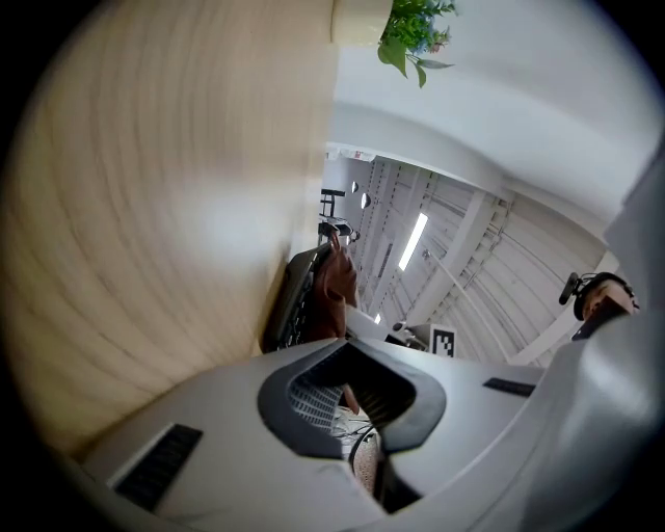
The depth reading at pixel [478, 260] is 6.1ft.
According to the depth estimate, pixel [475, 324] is 5.8ft from the camera.
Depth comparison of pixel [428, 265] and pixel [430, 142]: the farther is pixel [428, 265].
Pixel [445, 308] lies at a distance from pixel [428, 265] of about 2.9ft.
